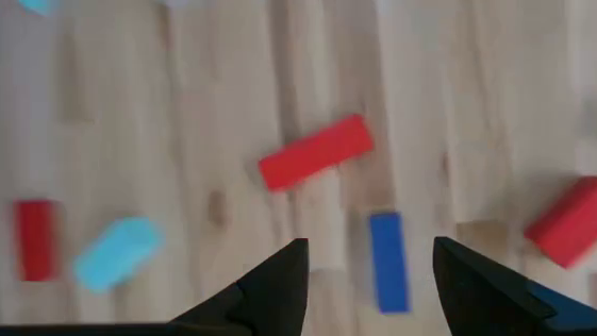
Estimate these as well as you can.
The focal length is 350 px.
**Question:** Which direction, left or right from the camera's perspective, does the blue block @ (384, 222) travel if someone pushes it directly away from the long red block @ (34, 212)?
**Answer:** Right

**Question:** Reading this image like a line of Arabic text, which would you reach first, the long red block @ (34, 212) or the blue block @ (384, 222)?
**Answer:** The blue block

